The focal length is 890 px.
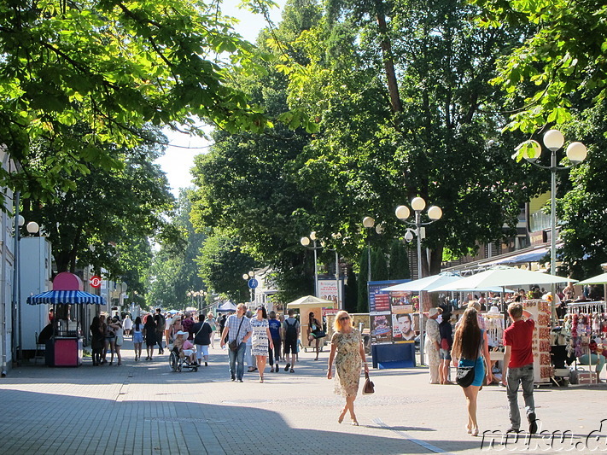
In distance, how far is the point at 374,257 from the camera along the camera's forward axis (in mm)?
48108

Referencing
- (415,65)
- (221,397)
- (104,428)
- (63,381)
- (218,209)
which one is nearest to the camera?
(104,428)

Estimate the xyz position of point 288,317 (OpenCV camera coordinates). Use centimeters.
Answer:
(-45, 283, 2770)

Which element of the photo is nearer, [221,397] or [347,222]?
[221,397]

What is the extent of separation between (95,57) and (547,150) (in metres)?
23.2

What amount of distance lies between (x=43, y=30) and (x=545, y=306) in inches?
434

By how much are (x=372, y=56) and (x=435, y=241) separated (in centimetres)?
711

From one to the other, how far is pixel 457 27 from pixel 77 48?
21.9 m

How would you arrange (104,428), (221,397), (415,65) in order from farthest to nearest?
(415,65) → (221,397) → (104,428)

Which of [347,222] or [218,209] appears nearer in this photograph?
[347,222]

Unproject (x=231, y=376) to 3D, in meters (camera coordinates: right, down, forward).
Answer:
(-1.80, 3.72, 22.18)

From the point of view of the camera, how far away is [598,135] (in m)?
27.8

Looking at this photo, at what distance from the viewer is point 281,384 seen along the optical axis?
2079 cm

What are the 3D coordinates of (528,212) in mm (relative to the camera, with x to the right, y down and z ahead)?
(11735, -758, 46477)

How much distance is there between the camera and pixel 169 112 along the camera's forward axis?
33.2 ft

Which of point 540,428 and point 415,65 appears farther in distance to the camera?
point 415,65

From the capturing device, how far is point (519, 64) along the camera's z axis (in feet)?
35.3

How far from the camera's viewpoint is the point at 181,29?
9985 mm

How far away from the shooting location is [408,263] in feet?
168

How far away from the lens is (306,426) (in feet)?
40.9

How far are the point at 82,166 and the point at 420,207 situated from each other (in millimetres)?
14402

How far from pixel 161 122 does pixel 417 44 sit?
74.7 ft

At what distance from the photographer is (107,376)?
24.7 metres
